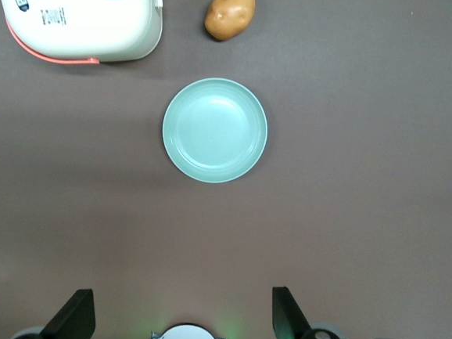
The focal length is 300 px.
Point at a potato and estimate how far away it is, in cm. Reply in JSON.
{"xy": [229, 14], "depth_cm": 48.3}
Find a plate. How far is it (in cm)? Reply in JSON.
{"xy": [214, 130], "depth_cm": 58.7}
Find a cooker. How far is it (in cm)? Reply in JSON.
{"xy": [84, 27], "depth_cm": 37.7}
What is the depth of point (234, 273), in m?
0.686
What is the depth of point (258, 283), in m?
0.692
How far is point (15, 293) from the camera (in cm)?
71.3
